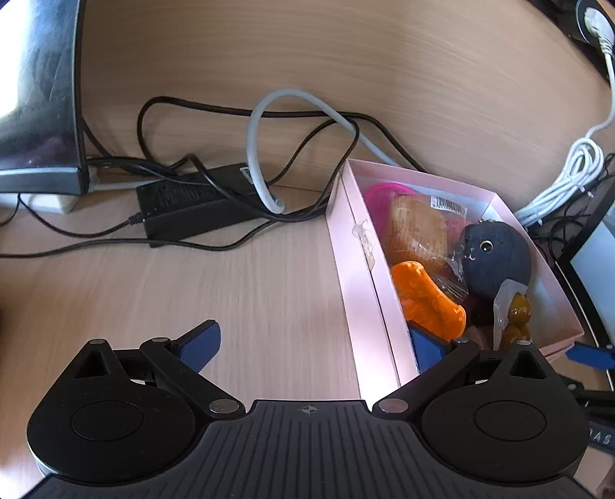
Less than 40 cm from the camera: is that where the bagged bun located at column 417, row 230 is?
yes
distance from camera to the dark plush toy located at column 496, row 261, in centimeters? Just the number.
17
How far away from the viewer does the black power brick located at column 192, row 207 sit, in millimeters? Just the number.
209
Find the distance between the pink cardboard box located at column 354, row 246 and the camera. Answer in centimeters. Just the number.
21
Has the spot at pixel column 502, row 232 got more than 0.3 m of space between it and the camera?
no
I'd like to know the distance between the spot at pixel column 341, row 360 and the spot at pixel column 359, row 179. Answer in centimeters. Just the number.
15
